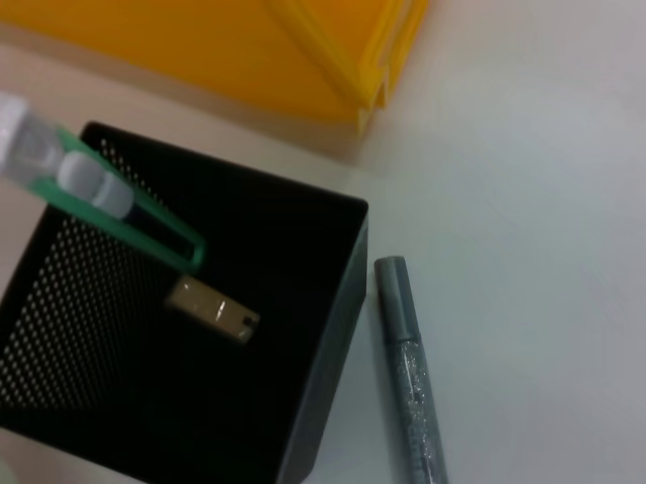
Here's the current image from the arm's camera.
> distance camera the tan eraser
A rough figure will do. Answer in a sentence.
I'd estimate 22 cm.
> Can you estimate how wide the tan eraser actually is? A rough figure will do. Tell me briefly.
About 1 cm across.
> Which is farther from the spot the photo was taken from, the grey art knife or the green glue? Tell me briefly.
Probably the grey art knife.
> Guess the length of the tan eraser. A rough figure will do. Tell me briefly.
close to 3 cm
